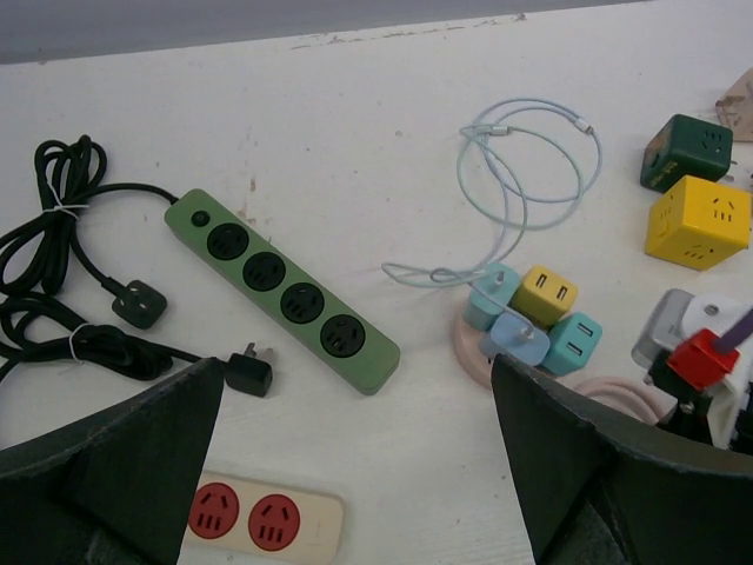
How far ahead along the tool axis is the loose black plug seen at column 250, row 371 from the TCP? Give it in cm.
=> Roughly 11 centimeters ahead of the tips.
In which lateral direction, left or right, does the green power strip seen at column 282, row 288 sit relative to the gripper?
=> Easy: left.
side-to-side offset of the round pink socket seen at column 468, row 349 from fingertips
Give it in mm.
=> 81 millimeters right to line up with the round pink socket seen at column 468, row 349.
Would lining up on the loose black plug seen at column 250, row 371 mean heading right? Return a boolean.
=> false
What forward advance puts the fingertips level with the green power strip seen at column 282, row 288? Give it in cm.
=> About 18 centimeters along the axis.
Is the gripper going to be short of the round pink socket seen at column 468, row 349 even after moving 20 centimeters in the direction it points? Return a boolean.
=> false
